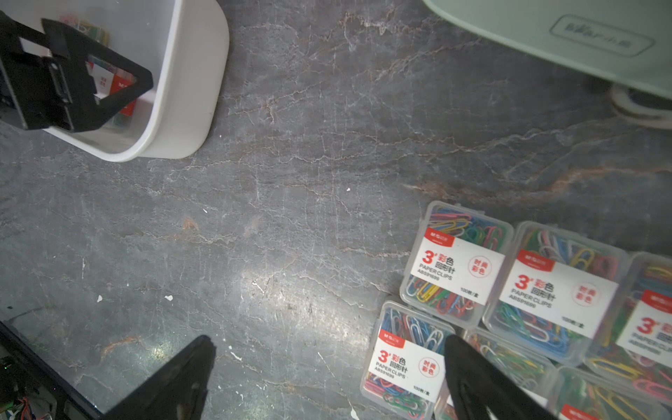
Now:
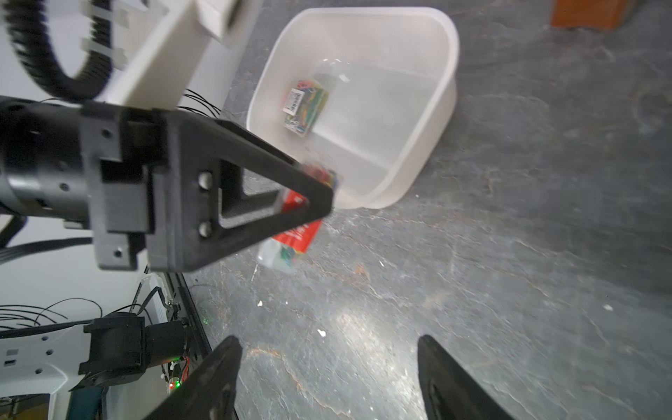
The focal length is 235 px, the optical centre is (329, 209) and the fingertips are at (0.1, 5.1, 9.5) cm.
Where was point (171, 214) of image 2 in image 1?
out of view
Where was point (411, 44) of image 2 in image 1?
out of view
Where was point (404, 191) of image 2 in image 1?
[204, 133]
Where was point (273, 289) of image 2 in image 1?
[109, 277]
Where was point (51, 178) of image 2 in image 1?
out of view
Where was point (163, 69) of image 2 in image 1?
out of view
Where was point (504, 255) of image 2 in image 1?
[289, 171]
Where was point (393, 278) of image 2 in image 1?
[217, 220]
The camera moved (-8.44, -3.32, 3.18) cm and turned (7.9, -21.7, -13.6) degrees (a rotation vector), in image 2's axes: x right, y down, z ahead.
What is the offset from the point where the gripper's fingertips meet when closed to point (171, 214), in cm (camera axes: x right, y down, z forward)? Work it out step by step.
Match in image 1: out of view, so can't triangulate
Depth by eye: about 9.6 cm
Right of the camera = (x - centre x) * depth / focal length = (171 - 329) * 9.6 / 235 = -6.5 cm
Down from the camera = (y - centre y) * depth / focal length = (214 - 209) * 9.6 / 235 = 0.2 cm
From the fingertips = (right, down, depth) - fingertips = (-6.5, 0.2, 9.6) - (0.1, 5.1, 9.5) = (-6.6, -4.9, 0.1) cm
Would the fingertips close on that exact spot? no
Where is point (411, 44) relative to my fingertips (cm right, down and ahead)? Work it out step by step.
Match in image 1: out of view, so can't triangulate
Depth by eye: about 21.8 cm
Right of the camera: about 7.7 cm
Down from the camera: about -14.3 cm
From the fingertips = (right, down, depth) - fingertips = (7.7, -14.3, 21.8) - (0.1, 5.1, 9.5) = (7.6, -19.4, 12.3) cm
Would the fingertips close on that exact spot? no
